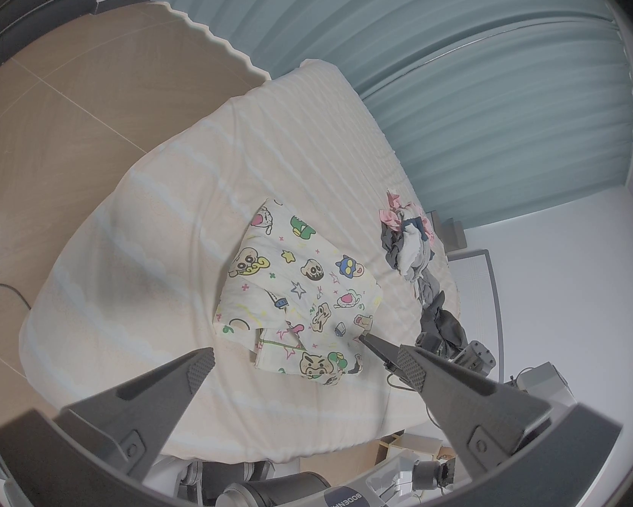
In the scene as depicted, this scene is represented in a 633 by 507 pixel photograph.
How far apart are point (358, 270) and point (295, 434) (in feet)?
1.020

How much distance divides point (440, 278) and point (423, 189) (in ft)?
2.635

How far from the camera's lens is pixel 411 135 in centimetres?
121.2

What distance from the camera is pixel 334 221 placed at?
0.448m

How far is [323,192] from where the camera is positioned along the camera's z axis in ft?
1.448

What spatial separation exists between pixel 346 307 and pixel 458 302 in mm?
1501

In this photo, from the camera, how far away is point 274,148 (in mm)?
356

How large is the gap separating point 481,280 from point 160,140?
7.792 ft

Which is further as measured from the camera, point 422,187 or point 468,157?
point 422,187

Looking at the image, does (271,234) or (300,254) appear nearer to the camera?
(271,234)

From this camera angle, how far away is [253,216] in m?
0.287

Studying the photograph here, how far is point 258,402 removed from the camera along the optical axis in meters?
0.217

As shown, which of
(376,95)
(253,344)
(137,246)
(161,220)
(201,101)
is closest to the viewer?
(137,246)

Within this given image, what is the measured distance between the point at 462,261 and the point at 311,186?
1.979 meters

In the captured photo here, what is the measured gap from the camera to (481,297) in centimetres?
140.3

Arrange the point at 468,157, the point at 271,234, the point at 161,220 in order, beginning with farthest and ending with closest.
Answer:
the point at 468,157
the point at 271,234
the point at 161,220

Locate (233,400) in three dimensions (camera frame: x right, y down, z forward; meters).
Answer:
(-0.100, 0.180, 0.193)

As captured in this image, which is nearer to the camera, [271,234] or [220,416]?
[220,416]

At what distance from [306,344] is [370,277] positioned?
0.633 ft

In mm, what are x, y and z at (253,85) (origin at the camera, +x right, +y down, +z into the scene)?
(-377, -1038, 950)

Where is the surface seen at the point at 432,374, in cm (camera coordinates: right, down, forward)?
(4.8, 4.9, 6.6)

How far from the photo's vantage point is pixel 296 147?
1.335 feet

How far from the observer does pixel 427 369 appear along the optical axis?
0.070 metres
